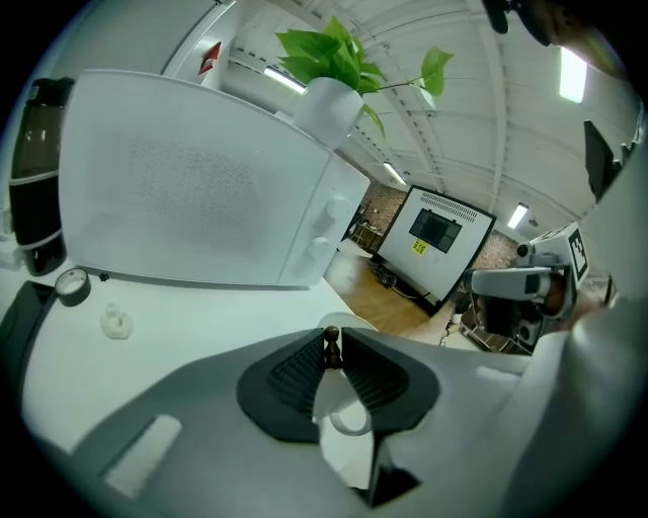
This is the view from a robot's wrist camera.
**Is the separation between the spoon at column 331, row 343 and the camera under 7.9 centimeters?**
No.

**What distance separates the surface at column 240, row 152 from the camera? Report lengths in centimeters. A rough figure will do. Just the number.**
14

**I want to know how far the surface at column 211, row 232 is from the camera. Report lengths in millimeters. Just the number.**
165

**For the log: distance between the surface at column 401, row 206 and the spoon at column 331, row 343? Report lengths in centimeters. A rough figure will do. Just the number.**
79

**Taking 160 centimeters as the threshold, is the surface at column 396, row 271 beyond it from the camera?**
No.

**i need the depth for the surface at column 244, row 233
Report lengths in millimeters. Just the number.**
190

